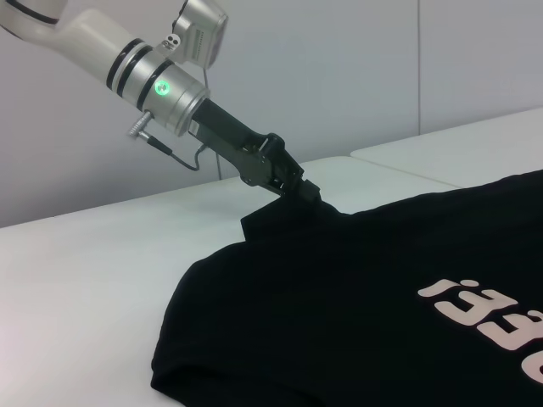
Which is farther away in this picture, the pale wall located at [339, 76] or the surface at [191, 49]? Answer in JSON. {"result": "pale wall located at [339, 76]"}
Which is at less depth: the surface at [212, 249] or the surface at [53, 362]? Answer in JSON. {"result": "surface at [53, 362]"}
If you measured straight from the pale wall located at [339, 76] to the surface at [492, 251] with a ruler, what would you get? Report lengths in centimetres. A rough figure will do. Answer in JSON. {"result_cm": 53}
